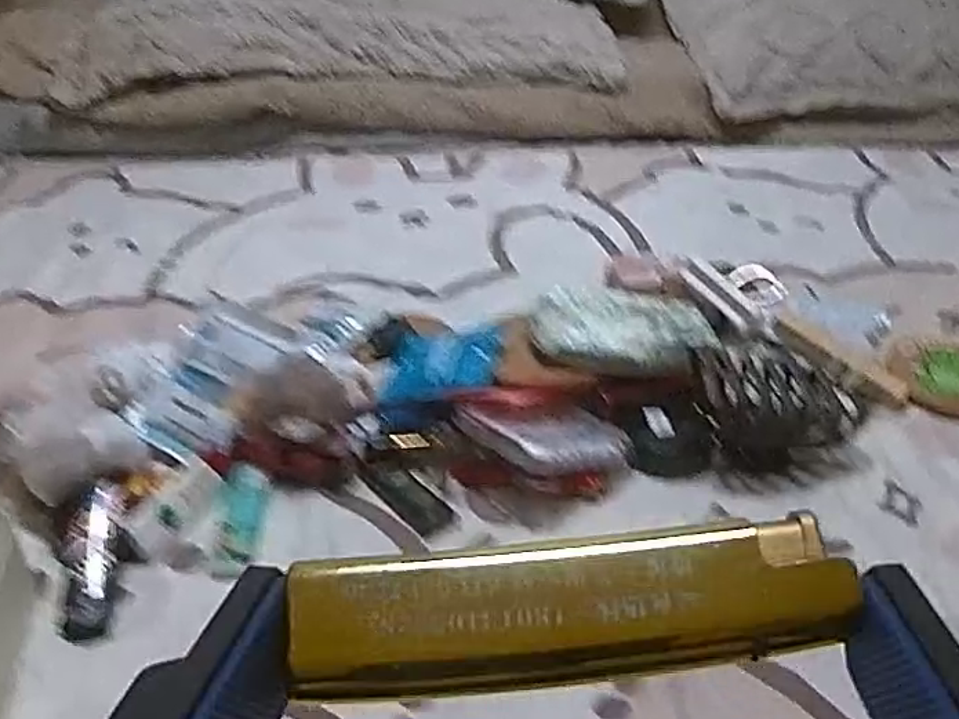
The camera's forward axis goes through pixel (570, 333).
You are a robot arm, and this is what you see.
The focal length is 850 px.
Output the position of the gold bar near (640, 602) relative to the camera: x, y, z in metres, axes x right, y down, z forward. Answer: [0.010, 0.032, 0.106]
